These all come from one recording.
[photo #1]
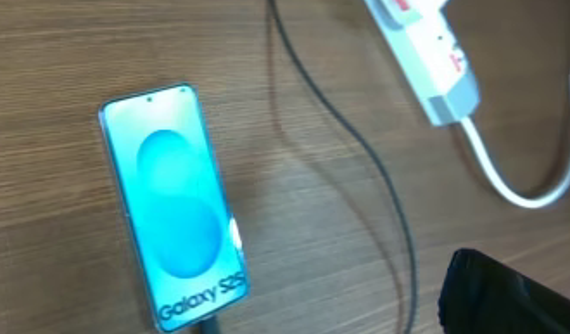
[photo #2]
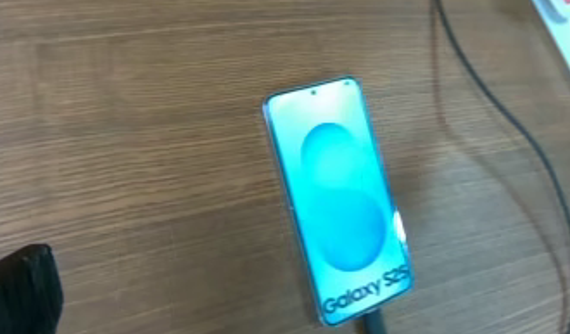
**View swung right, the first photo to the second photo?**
No.

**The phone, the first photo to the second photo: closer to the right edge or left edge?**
Right edge.

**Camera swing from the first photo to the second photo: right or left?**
Left.

